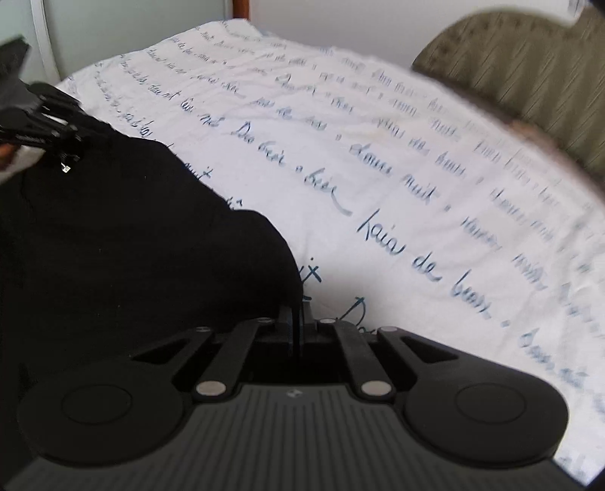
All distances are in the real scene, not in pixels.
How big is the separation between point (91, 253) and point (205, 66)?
39.4 centimetres

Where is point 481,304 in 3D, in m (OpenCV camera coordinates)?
(0.121, 0.042, 0.148)

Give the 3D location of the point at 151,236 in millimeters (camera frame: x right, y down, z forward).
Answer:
(-92, -2, 165)

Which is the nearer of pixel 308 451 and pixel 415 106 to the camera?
pixel 308 451

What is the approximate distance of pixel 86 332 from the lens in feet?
0.394

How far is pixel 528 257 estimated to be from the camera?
0.168 metres

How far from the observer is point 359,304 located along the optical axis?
0.497 ft

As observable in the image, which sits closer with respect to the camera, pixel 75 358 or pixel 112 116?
pixel 75 358

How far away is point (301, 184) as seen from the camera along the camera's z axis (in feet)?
0.695

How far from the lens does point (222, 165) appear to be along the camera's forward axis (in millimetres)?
228

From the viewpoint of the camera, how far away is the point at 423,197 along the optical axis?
0.676 ft

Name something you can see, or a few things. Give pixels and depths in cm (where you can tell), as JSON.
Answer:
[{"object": "sheet", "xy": [416, 170], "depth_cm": 22.6}, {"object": "pants", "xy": [132, 226], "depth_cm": 16.9}, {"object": "wooden post", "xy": [242, 7], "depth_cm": 87.5}, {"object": "pale door panel", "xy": [94, 27]}]

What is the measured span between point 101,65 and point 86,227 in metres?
0.573

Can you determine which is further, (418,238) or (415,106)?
(415,106)

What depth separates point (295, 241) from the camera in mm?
178

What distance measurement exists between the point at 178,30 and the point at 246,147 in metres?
0.993

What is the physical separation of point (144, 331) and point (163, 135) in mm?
220

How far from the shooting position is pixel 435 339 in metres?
0.136
